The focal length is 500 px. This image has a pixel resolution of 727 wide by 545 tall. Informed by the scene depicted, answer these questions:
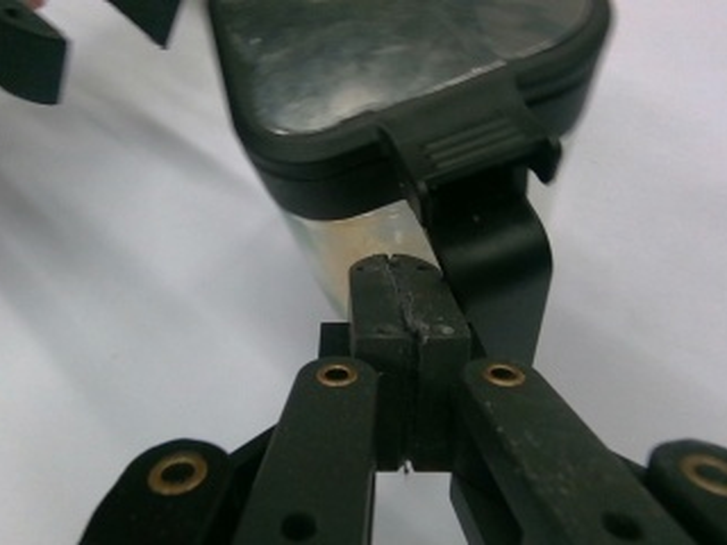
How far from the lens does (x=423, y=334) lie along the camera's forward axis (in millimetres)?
75

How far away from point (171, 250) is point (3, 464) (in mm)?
92

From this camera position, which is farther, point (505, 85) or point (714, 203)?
point (714, 203)

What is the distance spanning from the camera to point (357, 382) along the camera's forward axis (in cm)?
6.8

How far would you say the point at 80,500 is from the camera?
6.00 inches

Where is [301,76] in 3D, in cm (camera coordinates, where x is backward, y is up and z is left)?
(-10.5, 4.2, 1.3)

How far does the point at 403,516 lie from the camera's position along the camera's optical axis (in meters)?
0.135

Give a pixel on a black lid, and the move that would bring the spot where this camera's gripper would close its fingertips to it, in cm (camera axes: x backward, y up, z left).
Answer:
(382, 69), offset (1.1, 4.8, 0.2)

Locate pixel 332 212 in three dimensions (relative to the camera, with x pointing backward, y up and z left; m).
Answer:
(-0.109, 0.013, 0.007)

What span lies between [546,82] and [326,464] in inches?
3.24

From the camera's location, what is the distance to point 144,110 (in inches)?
9.38

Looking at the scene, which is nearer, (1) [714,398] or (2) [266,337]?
(1) [714,398]

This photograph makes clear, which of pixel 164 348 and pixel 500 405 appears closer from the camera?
pixel 500 405

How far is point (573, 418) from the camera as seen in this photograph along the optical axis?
0.200 ft

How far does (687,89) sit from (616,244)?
74mm

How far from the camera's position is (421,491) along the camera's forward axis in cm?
13.7

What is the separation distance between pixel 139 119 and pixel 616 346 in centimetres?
22.4

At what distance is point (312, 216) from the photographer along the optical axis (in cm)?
10.6
